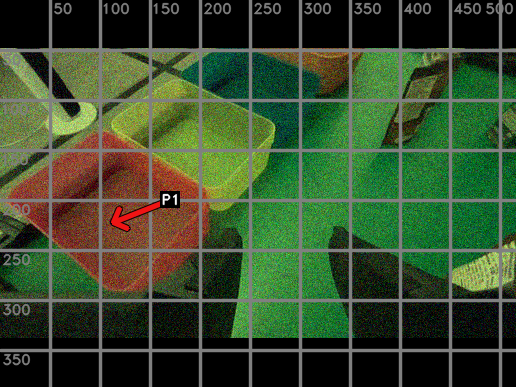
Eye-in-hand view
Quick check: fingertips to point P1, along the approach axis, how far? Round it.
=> The gripper's remaining advance to be level with point P1 is 20 centimetres.
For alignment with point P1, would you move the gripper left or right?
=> In the photo, point P1 is found to the left of the gripper.
